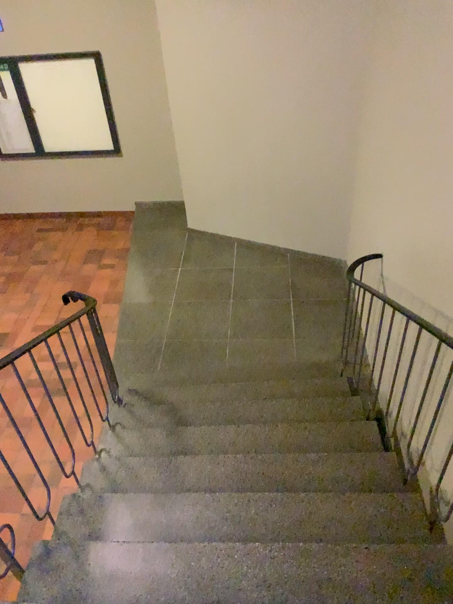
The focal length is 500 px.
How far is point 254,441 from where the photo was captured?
288 centimetres

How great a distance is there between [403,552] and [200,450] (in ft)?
3.98

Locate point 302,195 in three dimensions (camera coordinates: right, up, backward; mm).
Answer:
(751, 978, -4918)

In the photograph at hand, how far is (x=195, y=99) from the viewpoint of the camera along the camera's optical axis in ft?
15.8

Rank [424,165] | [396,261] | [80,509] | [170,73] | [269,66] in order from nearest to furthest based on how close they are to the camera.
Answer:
[80,509] → [424,165] → [396,261] → [269,66] → [170,73]

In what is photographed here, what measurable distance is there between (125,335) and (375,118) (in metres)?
2.77

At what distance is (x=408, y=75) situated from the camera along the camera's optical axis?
108 inches

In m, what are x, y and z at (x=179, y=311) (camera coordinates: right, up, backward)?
(-0.45, -0.15, -4.84)

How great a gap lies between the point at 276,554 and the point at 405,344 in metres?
1.38

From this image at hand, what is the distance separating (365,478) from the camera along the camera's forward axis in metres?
2.41

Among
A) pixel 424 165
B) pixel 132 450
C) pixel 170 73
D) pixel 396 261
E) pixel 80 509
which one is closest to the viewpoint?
pixel 80 509

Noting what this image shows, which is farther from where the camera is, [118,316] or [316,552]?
[118,316]

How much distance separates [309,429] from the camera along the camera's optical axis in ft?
9.75

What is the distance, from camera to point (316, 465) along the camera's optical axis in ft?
8.44

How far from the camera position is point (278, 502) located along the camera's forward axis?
2.27 m

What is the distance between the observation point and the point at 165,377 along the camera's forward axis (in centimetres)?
393

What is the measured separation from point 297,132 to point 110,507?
3.52 metres

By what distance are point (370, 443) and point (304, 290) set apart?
7.77ft

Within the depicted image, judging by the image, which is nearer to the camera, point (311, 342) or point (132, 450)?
point (132, 450)

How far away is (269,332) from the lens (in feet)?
14.8

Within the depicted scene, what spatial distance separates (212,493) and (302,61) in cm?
345

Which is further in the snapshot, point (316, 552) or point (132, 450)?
point (132, 450)

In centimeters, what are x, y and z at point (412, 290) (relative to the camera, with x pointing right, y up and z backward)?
(104, 3, -278)
